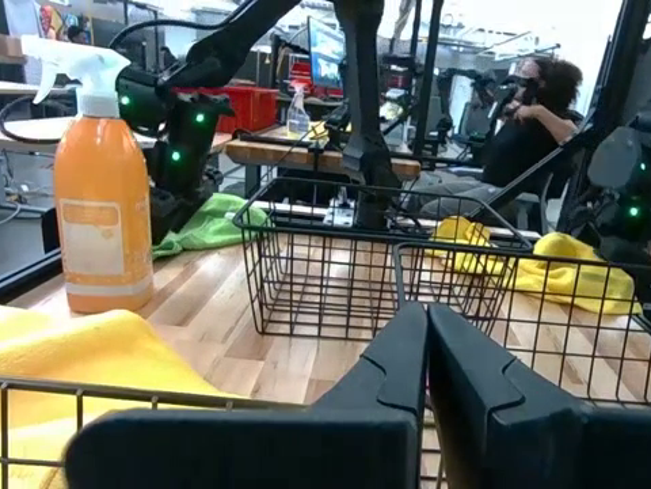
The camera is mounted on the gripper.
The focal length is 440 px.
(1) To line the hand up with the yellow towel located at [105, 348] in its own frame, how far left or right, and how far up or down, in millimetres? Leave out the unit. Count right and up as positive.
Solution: [-237, -136]
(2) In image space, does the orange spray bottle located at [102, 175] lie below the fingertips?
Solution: no
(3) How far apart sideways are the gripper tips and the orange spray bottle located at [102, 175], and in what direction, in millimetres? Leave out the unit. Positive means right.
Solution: -281
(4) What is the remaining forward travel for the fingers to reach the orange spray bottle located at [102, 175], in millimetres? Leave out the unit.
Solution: 310
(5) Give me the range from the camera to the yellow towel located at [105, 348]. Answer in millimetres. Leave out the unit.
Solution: 345
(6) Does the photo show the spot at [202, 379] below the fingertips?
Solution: yes
